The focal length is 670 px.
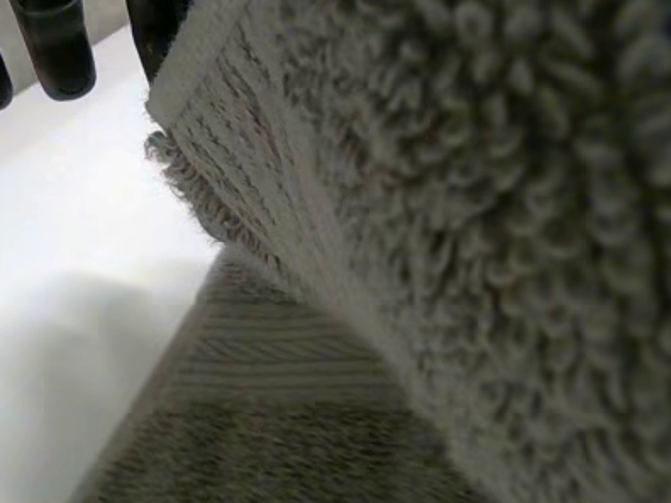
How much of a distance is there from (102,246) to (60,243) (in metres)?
0.031

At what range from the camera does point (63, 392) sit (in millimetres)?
170

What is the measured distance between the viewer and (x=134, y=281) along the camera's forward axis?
0.208 metres

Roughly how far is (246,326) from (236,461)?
0.043 m

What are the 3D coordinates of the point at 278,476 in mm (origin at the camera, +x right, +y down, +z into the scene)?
(-11, 44, 127)

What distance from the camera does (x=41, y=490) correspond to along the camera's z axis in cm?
14.1

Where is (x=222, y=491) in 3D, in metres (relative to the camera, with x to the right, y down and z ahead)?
(-0.022, 0.047, 0.126)

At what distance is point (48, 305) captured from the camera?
0.216 meters

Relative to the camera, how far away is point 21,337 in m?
0.204

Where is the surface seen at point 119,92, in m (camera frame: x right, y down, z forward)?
(-0.144, -0.106, 0.434)

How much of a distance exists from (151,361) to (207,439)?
0.122 feet

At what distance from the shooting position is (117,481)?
135 mm

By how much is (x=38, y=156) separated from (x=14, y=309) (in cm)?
18.5

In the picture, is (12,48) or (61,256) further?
(12,48)

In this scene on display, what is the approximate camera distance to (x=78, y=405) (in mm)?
162

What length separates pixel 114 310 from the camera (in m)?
0.196

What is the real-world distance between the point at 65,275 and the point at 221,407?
0.116 m

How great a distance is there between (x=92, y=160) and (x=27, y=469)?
0.730 feet

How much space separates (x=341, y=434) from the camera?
0.437 feet
